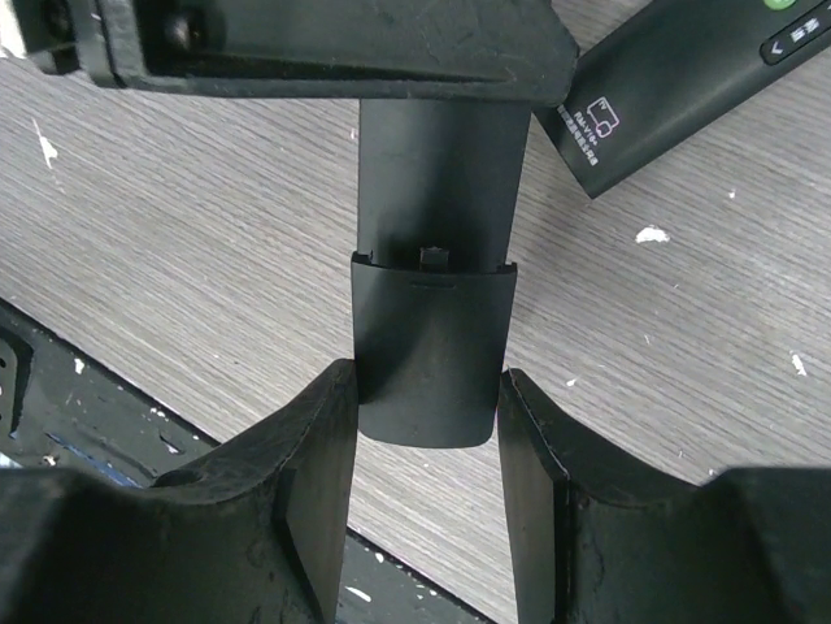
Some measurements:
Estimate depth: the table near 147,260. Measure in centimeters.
Roughly 27.1 centimeters from the viewpoint.
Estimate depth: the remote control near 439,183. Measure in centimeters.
Roughly 12.1 centimeters from the viewpoint.
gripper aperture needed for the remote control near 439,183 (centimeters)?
I'd estimate 3.9 centimeters.
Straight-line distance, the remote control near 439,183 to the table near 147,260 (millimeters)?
Somewhere around 206 millimeters.
